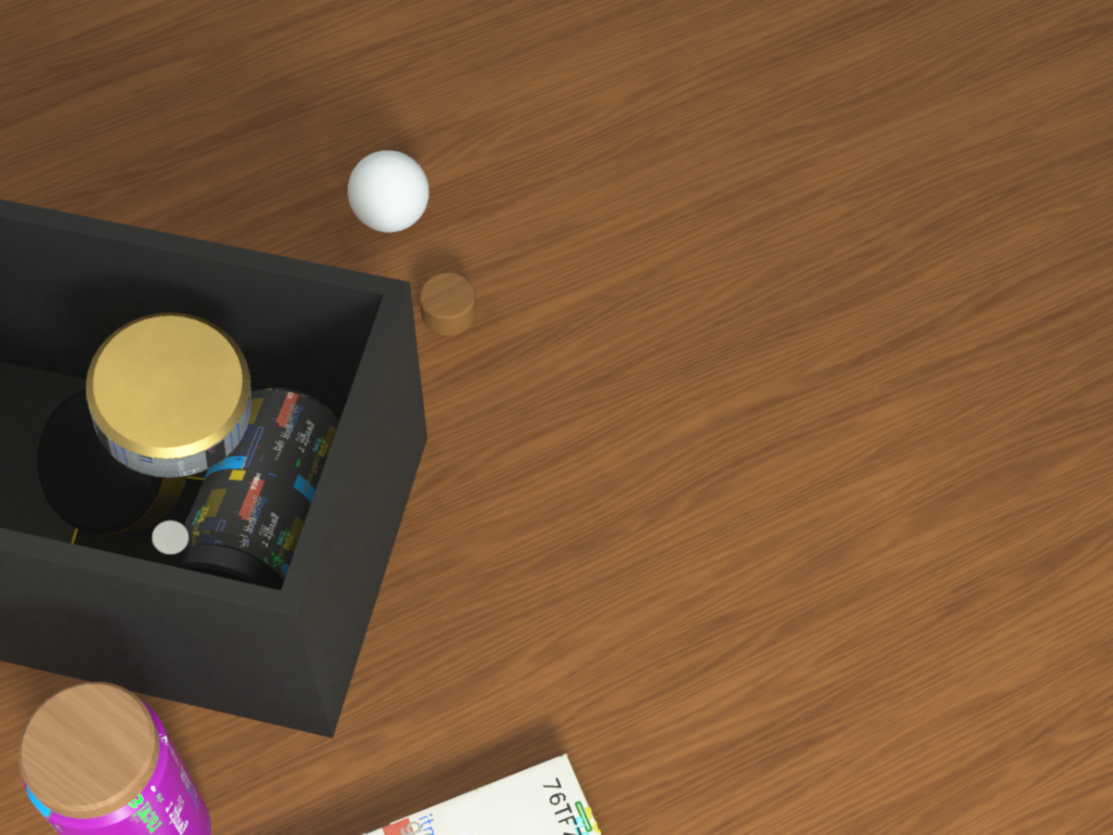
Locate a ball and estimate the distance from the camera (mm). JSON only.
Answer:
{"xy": [388, 191], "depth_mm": 1103}

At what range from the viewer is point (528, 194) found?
3.815ft

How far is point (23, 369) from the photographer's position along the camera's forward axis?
3.562 ft

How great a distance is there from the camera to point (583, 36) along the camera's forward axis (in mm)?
1235

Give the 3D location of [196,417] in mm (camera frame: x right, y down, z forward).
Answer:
(-188, 0, 898)

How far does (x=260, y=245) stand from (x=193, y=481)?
18.5 cm

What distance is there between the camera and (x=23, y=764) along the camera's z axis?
802mm

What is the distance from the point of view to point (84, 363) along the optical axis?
1063mm

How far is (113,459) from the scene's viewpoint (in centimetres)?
98.2

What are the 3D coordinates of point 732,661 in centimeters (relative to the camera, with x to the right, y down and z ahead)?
(10.2, 14.1, 99.4)

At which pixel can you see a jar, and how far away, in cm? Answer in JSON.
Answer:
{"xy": [107, 766], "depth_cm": 80.2}

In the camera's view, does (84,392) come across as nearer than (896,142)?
Yes

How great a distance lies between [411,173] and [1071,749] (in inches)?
21.10

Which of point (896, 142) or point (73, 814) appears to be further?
point (896, 142)

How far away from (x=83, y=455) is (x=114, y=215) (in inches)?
8.92

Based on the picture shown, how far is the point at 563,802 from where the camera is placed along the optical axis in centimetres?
92.6

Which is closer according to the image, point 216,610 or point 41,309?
point 216,610

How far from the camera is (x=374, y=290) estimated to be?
91.7 cm

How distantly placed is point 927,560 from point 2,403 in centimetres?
57.8
